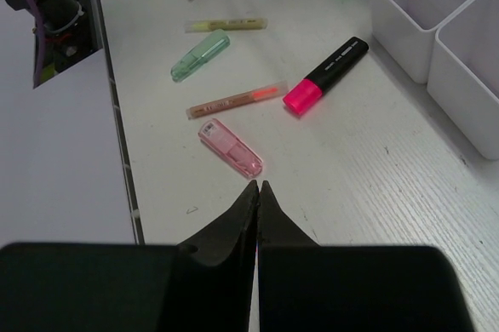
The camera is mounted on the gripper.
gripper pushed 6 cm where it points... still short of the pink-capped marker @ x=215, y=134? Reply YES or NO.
YES
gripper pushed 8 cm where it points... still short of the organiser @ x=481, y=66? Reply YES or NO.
YES
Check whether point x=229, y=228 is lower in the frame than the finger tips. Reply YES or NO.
YES.
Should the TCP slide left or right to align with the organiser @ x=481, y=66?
I'm going with right.
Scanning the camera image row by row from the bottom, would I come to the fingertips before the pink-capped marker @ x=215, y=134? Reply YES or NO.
YES.
